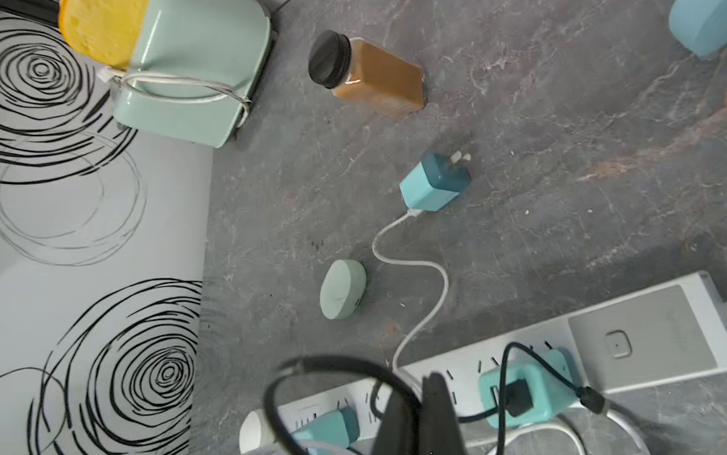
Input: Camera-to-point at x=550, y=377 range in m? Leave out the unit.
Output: 0.245
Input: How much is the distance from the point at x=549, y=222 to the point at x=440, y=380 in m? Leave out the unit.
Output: 0.238
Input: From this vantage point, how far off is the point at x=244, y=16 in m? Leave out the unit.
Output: 0.631
